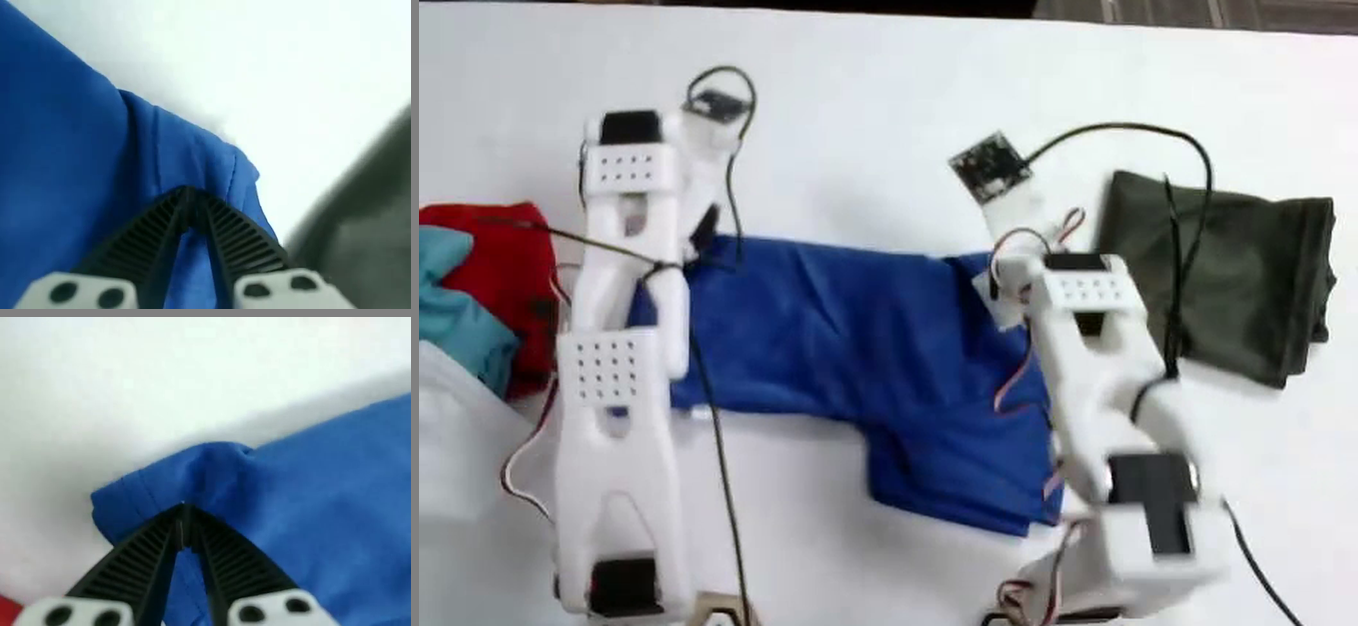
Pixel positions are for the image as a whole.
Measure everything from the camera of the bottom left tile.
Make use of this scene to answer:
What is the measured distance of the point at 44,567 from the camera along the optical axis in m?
0.14

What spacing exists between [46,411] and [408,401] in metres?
0.16

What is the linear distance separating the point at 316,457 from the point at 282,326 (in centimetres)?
5.7

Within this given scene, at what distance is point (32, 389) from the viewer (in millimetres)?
118

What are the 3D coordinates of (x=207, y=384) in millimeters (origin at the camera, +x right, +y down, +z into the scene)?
(4, -36, 126)

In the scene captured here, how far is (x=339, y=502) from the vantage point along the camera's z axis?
13.8 centimetres

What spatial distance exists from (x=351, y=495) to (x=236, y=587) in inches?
3.30

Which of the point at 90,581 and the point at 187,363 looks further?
the point at 187,363

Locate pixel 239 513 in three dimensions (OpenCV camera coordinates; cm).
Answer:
(1.9, 2.1, 13.3)

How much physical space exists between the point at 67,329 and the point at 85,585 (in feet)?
0.30

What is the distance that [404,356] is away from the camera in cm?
13.1

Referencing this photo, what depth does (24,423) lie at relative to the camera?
12.2 centimetres

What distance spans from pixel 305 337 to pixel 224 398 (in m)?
0.04

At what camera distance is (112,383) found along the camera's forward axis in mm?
121

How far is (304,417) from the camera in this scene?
0.450 feet

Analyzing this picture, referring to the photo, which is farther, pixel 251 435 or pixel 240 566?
pixel 251 435

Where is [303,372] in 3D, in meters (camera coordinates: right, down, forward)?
(0.046, -0.042, 0.129)

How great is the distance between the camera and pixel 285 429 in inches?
5.43

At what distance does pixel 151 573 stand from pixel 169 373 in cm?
7.8

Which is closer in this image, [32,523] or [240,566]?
[240,566]

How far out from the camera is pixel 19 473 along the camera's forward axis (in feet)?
0.42
